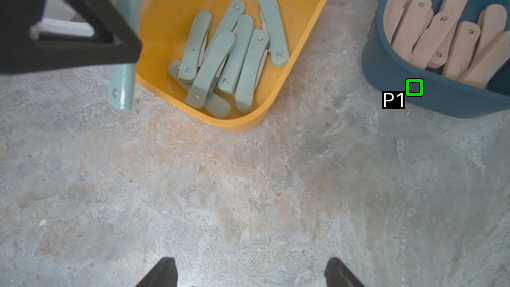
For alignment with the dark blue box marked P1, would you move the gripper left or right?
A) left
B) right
B)
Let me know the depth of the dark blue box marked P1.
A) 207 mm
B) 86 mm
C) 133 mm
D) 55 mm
A)
